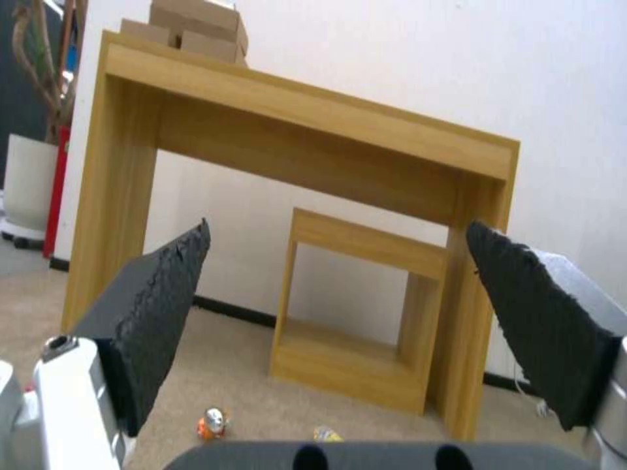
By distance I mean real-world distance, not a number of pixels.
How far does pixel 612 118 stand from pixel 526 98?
470mm

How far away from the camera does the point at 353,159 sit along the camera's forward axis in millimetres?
1361

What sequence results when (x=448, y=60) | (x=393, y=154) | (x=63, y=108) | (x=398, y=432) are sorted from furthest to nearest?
(x=63, y=108) → (x=448, y=60) → (x=393, y=154) → (x=398, y=432)

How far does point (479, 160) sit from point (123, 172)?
1276 mm

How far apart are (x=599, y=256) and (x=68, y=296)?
95.82 inches

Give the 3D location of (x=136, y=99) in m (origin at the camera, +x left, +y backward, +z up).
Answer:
(0.672, -1.193, 0.393)

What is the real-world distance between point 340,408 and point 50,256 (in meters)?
1.782

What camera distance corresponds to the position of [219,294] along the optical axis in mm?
1671

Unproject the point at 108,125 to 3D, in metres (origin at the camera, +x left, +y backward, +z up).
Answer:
(0.692, -1.055, 0.283)

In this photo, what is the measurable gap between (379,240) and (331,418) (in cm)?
49.6

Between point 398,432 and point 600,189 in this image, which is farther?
point 600,189

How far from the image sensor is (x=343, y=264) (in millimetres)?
1679

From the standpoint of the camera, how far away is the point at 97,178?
1046mm

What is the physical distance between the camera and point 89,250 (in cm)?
106.2

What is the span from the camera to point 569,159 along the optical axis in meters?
1.656

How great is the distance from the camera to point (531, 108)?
1650 mm

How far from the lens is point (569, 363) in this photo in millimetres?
83

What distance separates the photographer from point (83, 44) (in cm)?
162.8

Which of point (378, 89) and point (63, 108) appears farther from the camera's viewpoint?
point (63, 108)

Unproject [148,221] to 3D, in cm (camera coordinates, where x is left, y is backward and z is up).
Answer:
(87.8, -167.4, 5.9)

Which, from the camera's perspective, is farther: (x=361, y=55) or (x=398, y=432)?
(x=361, y=55)

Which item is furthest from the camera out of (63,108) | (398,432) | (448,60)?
(63,108)

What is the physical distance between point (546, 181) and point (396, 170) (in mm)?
937
